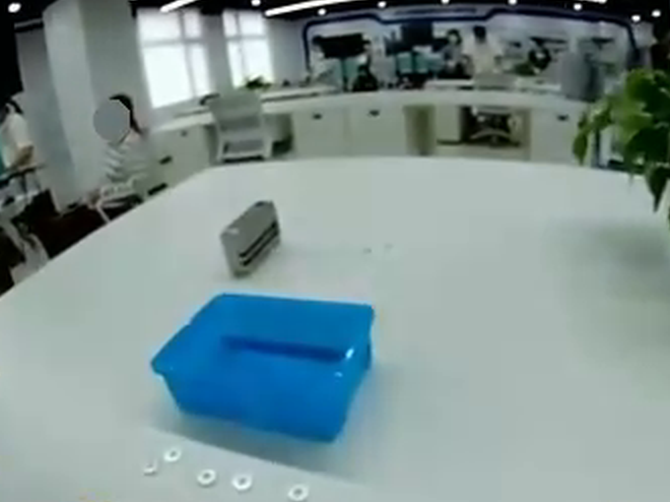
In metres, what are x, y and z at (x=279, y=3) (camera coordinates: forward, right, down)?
(5.786, -0.856, -3.843)

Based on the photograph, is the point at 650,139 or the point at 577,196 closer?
the point at 650,139

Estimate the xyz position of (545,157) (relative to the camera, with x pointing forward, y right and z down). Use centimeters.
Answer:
(240.4, 128.8, -61.5)

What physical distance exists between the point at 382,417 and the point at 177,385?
173mm

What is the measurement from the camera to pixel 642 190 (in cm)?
77.1

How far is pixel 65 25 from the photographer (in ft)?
10.487

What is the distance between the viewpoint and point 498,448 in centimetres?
27.4

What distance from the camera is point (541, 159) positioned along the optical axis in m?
2.420

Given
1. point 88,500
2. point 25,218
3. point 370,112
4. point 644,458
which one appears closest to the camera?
point 644,458

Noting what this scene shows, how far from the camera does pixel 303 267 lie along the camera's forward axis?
0.579 metres

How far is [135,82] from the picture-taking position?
13.161 ft

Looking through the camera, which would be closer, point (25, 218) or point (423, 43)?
point (25, 218)

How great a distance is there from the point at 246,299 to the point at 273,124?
114.47 inches

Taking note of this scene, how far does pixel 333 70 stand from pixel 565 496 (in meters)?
5.911

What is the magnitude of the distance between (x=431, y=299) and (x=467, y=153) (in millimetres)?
4104

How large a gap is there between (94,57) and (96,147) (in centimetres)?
91.5

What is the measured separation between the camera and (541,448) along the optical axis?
10.47 inches

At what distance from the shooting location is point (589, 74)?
262.5cm

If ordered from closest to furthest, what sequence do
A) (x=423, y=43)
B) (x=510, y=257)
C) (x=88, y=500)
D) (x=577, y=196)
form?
1. (x=88, y=500)
2. (x=510, y=257)
3. (x=577, y=196)
4. (x=423, y=43)

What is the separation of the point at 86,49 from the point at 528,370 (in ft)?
14.484

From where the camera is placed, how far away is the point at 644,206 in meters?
0.687

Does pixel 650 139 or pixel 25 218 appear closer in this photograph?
pixel 650 139

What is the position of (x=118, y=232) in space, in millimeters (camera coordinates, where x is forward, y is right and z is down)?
(858, -472, -52)
